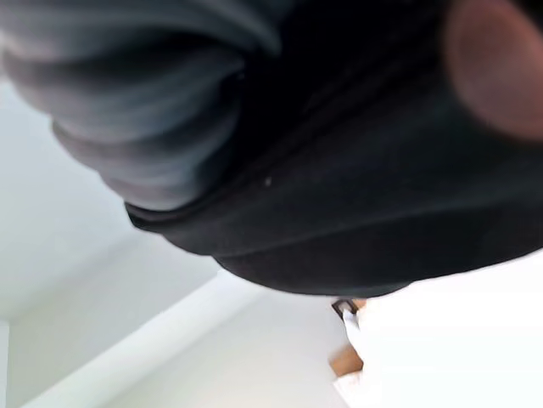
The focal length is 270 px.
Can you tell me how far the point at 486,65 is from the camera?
2.81 inches

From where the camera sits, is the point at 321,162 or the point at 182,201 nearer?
the point at 321,162

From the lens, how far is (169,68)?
63mm

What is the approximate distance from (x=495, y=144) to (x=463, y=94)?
13mm

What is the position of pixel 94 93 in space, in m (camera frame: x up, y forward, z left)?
(0.028, 0.062, 0.038)

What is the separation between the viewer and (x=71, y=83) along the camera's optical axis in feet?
0.199

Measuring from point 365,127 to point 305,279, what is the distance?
2.44 inches

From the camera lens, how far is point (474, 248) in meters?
0.078

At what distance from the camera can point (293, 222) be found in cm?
8.6

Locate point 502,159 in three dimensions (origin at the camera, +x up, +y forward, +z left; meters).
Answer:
(0.012, 0.058, -0.053)

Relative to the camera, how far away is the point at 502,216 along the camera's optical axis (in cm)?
6.9

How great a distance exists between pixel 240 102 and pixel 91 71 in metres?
0.039

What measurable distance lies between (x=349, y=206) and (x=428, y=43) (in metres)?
0.040

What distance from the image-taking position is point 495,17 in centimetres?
6.9

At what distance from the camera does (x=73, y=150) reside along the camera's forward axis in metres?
0.081

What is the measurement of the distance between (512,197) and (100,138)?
0.349 ft

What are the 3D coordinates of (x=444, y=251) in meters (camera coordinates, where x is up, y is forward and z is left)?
(-0.010, 0.081, -0.056)

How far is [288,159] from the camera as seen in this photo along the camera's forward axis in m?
0.074

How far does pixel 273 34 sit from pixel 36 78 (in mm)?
57

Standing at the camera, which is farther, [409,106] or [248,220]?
[248,220]
